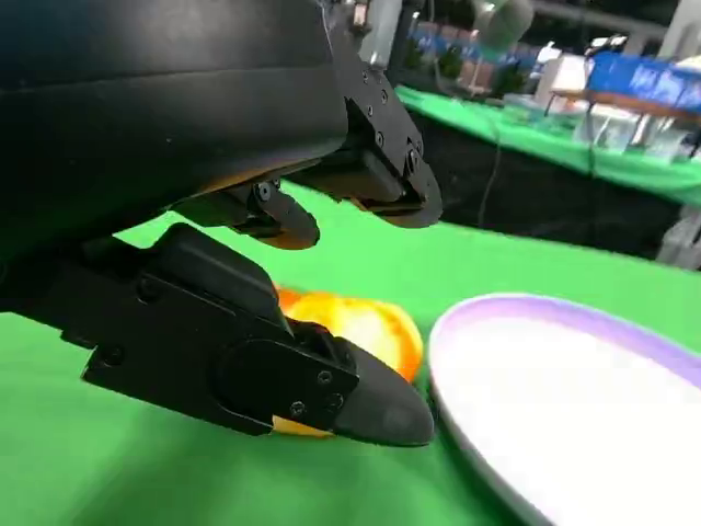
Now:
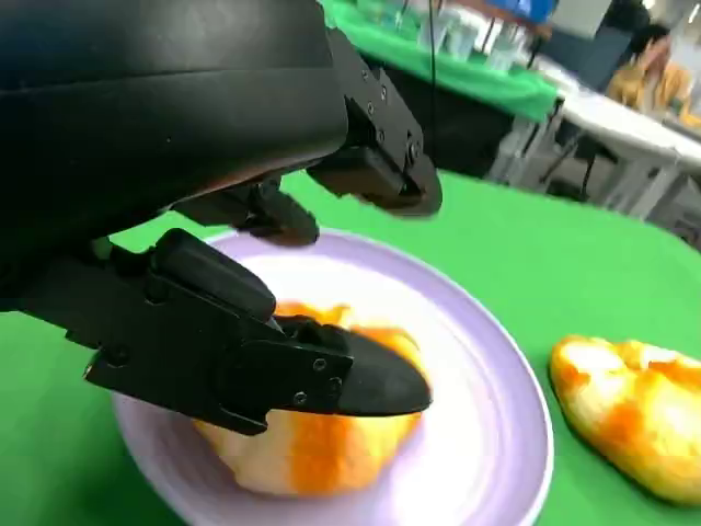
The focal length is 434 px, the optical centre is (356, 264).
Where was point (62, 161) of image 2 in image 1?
on the gripper
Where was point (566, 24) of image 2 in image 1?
out of view
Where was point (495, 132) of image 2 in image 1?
[658, 219]
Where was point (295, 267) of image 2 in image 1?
[534, 330]
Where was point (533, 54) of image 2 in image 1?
[696, 146]
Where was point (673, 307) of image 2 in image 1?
out of view
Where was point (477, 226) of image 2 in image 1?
[684, 307]
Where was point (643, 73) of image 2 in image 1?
out of view
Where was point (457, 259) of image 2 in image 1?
[678, 336]
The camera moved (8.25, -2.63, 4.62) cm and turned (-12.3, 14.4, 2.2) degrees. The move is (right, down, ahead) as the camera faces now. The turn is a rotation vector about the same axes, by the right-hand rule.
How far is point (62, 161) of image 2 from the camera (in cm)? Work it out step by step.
In image 1: it moves with the camera, so can't triangulate
Depth ≈ 5.3 cm
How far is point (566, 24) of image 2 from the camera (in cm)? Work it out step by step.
In image 1: out of view, so can't triangulate
Depth ≈ 108.3 cm
